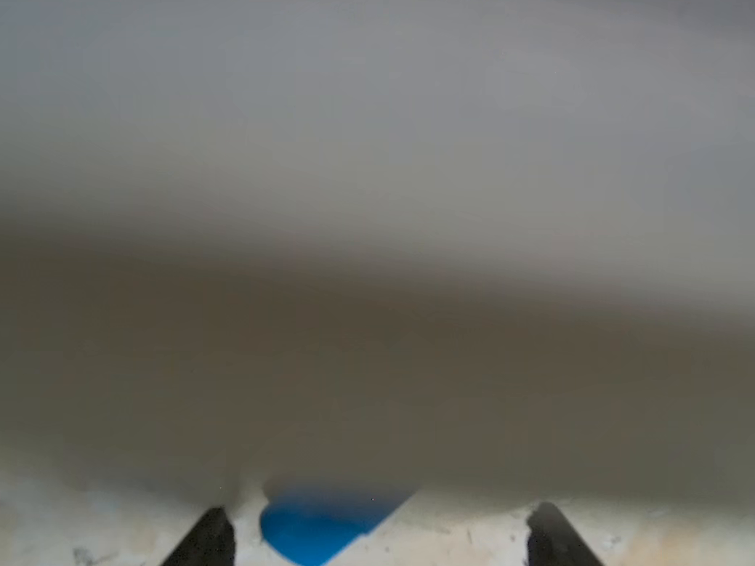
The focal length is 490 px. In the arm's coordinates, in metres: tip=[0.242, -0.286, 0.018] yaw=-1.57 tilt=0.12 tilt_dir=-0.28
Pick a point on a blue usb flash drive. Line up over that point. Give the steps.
Blue usb flash drive: pixel (319, 530)
Going straight down, the gripper lands at: (399, 499)
Offset right in the picture ≈ -0.017 m
Offset up in the picture ≈ -0.005 m
Picture right, in the arm's axes = (cos(yaw), sin(yaw)) = (cos(-1.57), sin(-1.57)) = (0.001, -1.000)
Picture up, in the arm's axes = (-sin(yaw), cos(yaw)) = (1.000, 0.001)
Move = offset right × picture right + offset up × picture up = -0.017 × (0.001, -1.000) + (-0.005) × (1.000, 0.001) = (-0.005, 0.017) m
New position = tip + move = (0.242, -0.286) + (-0.005, 0.017) = (0.237, -0.269) m
Distance to move = √((-0.005)² + 0.017²) = 0.018 m
Already lined up (within 0.02 m)? 0.018 < 0.02, so yes
